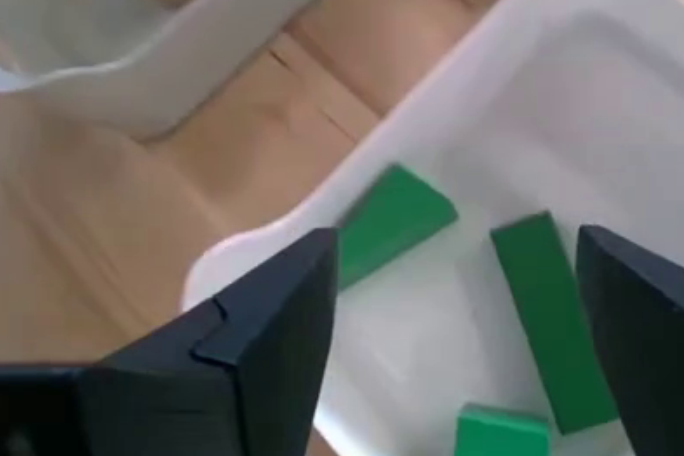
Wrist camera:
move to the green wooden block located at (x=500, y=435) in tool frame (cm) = 2 to the right, then 9 down, then 4 forward
